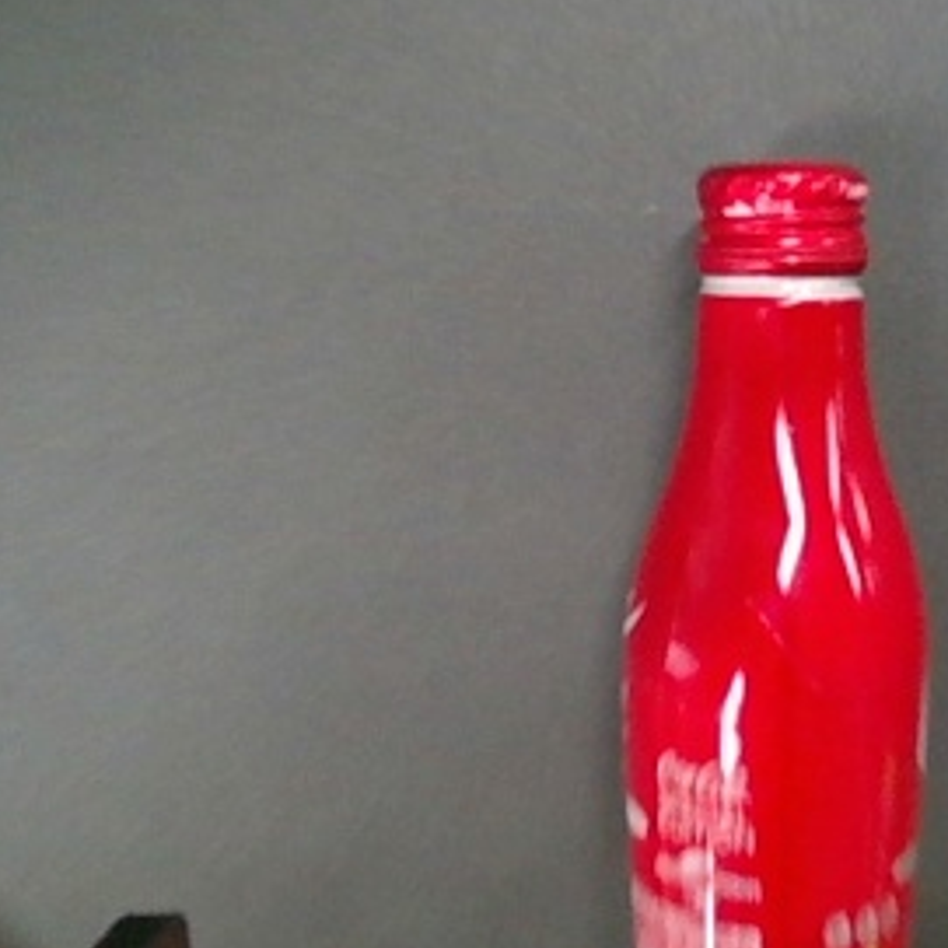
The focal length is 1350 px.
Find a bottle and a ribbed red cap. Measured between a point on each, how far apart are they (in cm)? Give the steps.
Bottle: pixel (771, 687), depth ≈ 19.4 cm
Ribbed red cap: pixel (778, 215), depth ≈ 20.1 cm
Difference in the image plane ≈ 6.9 cm
Depth difference = 20.1 − 19.4 = 0.7 cm
Straight-line distance = √(difference in the image plane² + depth difference²) = √(6.9² + 0.7²) = 6.9 cm
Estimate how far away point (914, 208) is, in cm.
24.9
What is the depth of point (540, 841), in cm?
26.4
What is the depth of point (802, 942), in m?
0.199
